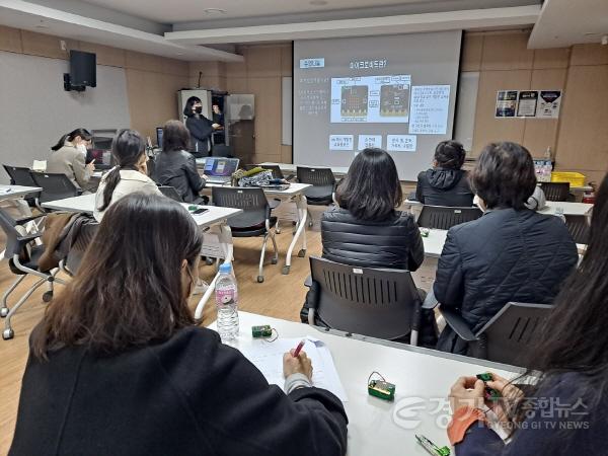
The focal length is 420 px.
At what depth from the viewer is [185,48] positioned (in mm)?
7039

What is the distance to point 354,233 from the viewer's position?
6.77ft

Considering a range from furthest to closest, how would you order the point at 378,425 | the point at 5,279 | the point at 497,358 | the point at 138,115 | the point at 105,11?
1. the point at 138,115
2. the point at 105,11
3. the point at 5,279
4. the point at 497,358
5. the point at 378,425

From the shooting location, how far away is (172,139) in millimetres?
4051

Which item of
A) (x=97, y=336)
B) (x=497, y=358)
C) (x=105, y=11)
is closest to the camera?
(x=97, y=336)

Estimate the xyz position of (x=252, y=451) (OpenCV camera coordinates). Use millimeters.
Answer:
(-88, 385, 716)

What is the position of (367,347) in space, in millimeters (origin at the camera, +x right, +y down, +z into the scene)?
(206, 388, 1355)

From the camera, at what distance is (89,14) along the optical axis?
228 inches

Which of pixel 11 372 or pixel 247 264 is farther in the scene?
pixel 247 264

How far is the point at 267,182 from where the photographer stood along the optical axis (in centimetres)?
442

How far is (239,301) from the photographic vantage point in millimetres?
3465

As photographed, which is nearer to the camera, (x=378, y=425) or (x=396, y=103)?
(x=378, y=425)

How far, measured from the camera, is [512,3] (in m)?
5.42

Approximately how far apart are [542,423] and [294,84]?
7.48 metres

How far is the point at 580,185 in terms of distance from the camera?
573 centimetres

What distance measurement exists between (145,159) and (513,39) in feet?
20.0

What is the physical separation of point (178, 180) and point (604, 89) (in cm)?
615

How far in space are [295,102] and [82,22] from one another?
3.54m

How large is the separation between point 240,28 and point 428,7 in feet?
9.11

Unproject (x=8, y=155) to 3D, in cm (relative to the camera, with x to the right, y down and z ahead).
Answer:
(-398, -98, 561)

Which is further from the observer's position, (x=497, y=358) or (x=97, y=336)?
(x=497, y=358)

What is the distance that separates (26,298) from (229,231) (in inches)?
61.6

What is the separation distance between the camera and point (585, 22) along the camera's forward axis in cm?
467
